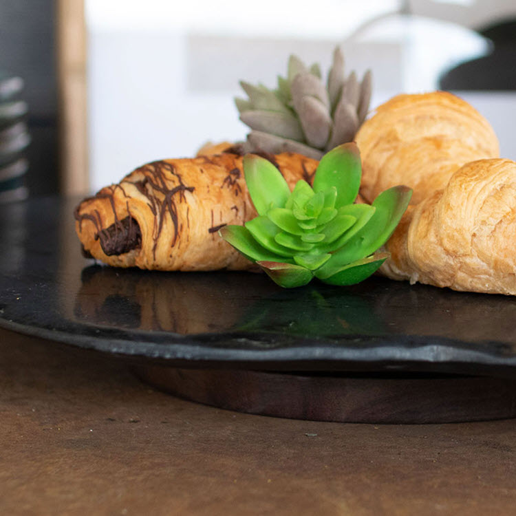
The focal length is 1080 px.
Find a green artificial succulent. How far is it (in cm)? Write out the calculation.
Pixel: (316, 222)
Edges: (219, 232), (400, 218)
Size in pixels = √((400 - 219)² + (232 - 218)²) = 182 px
True size ≈ 8.4 cm
Depth = focal length · true size / size in pixels = 1080 · 8.4 / 182 = 49.8 cm
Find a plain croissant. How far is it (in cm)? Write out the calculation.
Pixel: (421, 142)
Edges: (363, 162), (487, 122)
Size in pixels = √((487 - 363)² + (162 - 122)²) = 130 px
True size ≈ 7.0 cm
Depth = focal length · true size / size in pixels = 1080 · 7.0 / 130 = 58.2 cm
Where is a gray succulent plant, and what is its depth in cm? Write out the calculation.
Pixel: (305, 109)
Edges: (247, 124), (371, 90)
Size in pixels = √((371 - 247)² + (124 - 90)²) = 129 px
True size ≈ 7.5 cm
Depth = focal length · true size / size in pixels = 1080 · 7.5 / 129 = 62.8 cm
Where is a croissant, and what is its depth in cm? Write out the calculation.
Pixel: (176, 212)
Edges: (81, 239), (314, 171)
Size in pixels = √((314 - 81)² + (239 - 171)²) = 243 px
True size ≈ 12.5 cm
Depth = focal length · true size / size in pixels = 1080 · 12.5 / 243 = 55.6 cm
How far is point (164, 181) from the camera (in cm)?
55.7
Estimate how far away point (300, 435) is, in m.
0.46
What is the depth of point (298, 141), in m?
0.64
